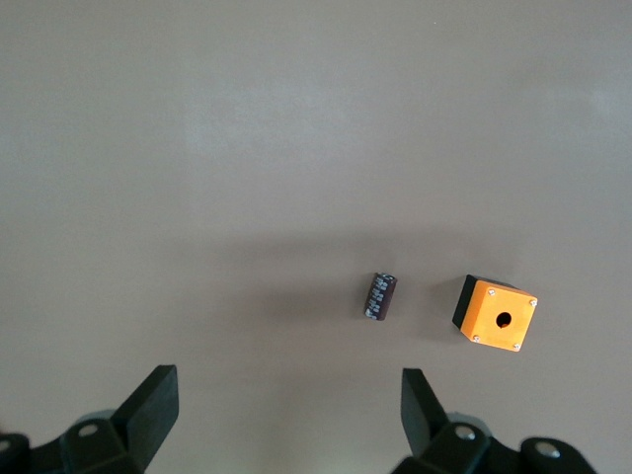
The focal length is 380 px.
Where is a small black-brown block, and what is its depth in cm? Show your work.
Location: (380, 294)
Edges: (372, 319), (386, 274)
Span in pixels = √((386 - 372)² + (319 - 274)²) = 47 px
Physical span ≈ 6.7 cm
Distance = focal length × physical span / span in pixels = 380 × 6.7 / 47 = 54.2 cm
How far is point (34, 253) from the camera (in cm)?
51.8
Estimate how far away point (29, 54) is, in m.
0.474
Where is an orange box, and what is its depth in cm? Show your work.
Location: (495, 312)
Edges: (483, 344), (503, 284)
Span in pixels = √((503 - 483)² + (344 - 284)²) = 63 px
Physical span ≈ 8.4 cm
Distance = focal length × physical span / span in pixels = 380 × 8.4 / 63 = 50.7 cm
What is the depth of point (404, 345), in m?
0.569
